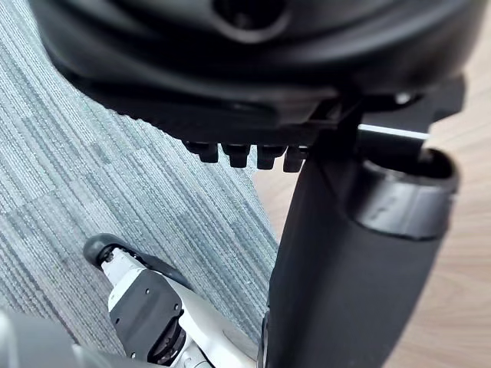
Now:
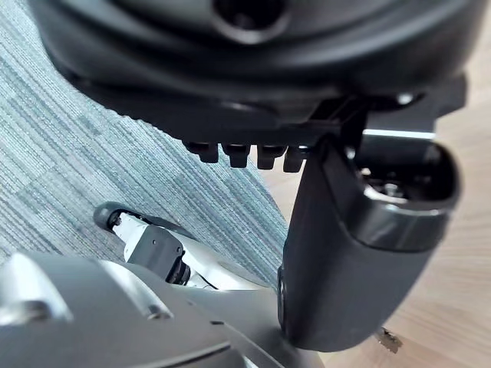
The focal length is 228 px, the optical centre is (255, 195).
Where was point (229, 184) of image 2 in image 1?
[234, 227]
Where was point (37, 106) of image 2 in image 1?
[51, 129]
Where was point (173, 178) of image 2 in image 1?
[177, 215]
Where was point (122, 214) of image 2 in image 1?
[115, 249]
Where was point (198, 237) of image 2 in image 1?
[193, 283]
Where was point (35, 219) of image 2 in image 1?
[19, 244]
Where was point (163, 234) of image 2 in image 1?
[159, 284]
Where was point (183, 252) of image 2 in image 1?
[181, 312]
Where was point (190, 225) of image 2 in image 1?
[187, 268]
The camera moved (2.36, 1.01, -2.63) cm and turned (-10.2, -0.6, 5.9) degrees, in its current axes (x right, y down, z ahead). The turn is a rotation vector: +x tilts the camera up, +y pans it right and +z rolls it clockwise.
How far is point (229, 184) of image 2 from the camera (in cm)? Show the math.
In image 1: (234, 227)
Lens distortion: small
Without the rotation = (234, 227) rotated by (10.2, 0.6, -5.9) degrees = (238, 188)
Shift in x = 238 − 229 = 9 px, too small to triangulate
Estimated depth ≈ 53.2 cm
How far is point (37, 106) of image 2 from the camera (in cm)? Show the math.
In image 1: (51, 129)
Lens distortion: small
Without the rotation = (51, 129) rotated by (10.2, 0.6, -5.9) degrees = (35, 106)
Shift in x = 35 − 37 = -2 px, too small to triangulate
Estimated depth ≈ 43.5 cm
